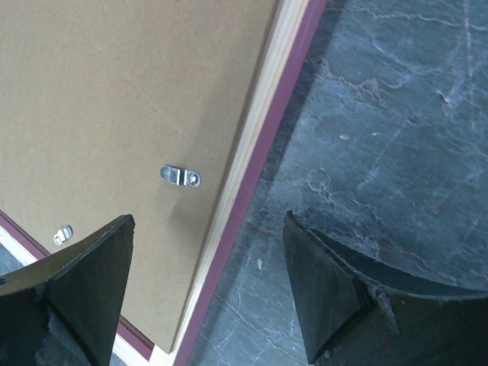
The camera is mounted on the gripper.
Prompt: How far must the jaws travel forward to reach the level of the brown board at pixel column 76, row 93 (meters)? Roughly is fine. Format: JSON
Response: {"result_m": 0.09}

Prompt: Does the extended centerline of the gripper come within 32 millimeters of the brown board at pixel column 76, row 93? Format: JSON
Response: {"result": false}

